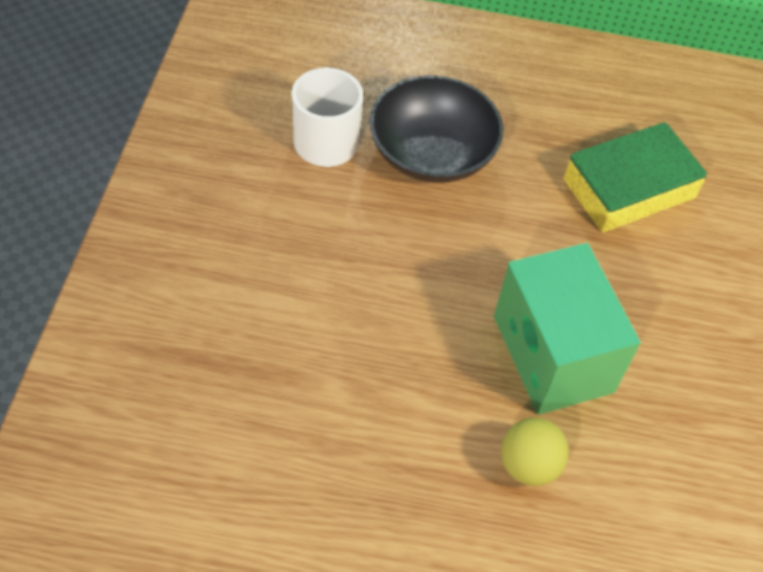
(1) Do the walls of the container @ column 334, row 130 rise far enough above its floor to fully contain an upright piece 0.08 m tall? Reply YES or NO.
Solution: NO
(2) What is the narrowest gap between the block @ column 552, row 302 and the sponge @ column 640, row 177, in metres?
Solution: 0.07
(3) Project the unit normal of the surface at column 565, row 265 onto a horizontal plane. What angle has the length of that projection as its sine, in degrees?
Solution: 0
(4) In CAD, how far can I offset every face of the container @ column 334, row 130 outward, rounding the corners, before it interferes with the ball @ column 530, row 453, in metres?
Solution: 0.26
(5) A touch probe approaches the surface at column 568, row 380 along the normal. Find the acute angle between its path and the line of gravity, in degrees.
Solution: 90
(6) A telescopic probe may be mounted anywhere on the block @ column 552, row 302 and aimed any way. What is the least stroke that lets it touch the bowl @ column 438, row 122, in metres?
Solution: 0.10
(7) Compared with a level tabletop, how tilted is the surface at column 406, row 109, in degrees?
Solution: 46
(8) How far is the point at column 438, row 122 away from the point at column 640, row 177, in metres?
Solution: 0.17
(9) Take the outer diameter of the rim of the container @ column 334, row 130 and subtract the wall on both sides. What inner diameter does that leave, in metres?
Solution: 0.05
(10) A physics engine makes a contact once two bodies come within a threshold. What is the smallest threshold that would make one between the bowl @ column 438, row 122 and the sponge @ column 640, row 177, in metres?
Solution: 0.05
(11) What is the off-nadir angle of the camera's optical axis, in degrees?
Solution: 33
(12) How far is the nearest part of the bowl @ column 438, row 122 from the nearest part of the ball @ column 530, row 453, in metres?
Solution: 0.20
